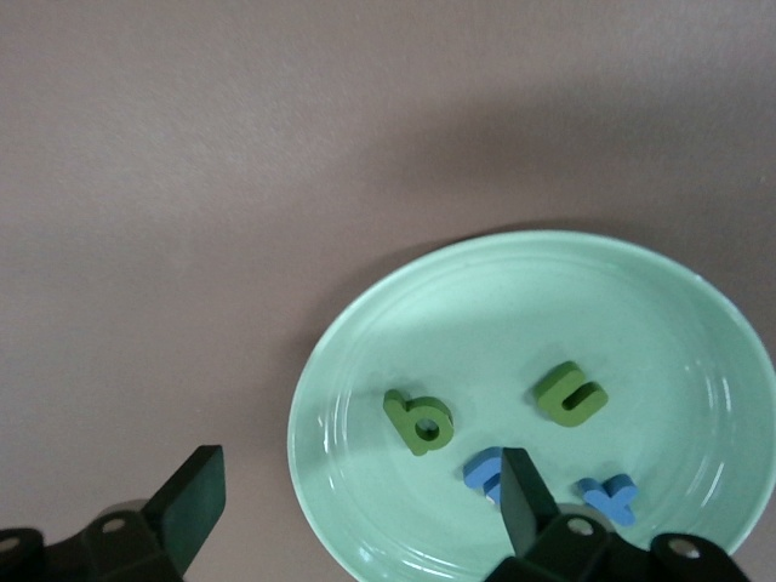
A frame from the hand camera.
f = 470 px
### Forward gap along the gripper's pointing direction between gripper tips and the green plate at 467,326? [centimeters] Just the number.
4.2

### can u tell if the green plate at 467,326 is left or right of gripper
right

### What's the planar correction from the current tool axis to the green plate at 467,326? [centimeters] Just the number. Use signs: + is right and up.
[4.3, 4.6]

